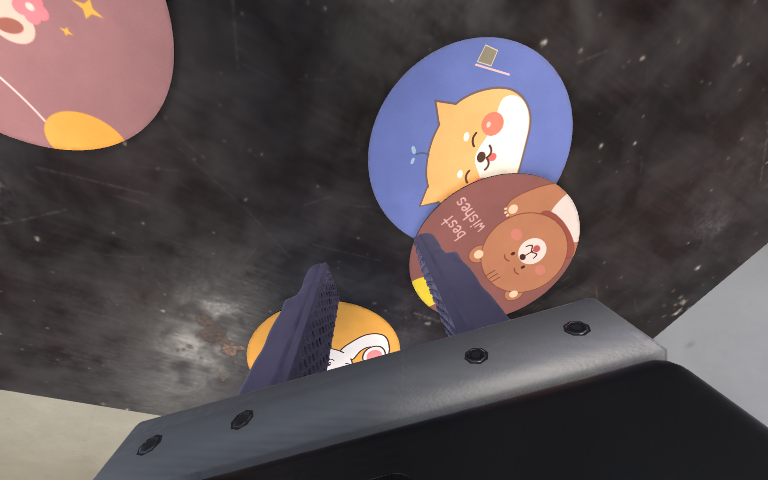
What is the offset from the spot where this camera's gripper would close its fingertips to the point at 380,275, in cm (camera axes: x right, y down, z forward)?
(0.2, 1.7, 11.1)

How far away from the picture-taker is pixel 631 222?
29.7 cm

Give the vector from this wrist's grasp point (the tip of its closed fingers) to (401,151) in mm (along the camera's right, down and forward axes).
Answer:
(18, -82, 54)

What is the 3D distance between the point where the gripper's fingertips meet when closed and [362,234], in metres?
0.091

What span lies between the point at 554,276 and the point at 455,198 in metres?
0.143

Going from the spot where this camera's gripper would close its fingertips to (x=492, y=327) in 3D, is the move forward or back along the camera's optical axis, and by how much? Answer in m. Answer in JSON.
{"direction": "back", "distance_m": 0.113}

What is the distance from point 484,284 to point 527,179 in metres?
0.108

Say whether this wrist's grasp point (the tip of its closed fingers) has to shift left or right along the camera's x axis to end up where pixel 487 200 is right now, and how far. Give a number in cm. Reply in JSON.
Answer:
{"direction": "right", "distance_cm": 9.0}

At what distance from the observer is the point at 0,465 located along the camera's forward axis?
60.58 inches

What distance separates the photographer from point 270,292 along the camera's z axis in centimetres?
29.2

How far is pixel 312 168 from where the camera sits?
0.240 meters

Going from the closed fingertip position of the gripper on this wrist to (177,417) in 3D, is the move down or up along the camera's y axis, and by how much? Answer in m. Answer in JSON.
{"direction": "down", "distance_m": 0.025}

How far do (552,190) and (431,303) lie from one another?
0.486 feet

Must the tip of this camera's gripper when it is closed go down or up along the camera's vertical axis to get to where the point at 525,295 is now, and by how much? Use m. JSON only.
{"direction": "down", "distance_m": 0.040}

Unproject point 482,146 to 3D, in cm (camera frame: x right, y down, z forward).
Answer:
(7.5, -7.1, 24.3)

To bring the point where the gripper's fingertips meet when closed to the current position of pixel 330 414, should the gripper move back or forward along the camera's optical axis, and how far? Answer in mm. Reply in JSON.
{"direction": "back", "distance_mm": 123}

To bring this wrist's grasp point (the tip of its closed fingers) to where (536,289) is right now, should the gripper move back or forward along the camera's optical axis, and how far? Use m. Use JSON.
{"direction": "forward", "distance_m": 0.138}

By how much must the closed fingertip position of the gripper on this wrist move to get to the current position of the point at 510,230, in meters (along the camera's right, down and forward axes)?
(0.116, -0.024, 0.097)

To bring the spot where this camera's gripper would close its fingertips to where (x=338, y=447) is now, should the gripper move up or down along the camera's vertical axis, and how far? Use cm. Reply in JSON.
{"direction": "down", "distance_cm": 1.9}

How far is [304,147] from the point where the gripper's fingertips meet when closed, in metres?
0.108
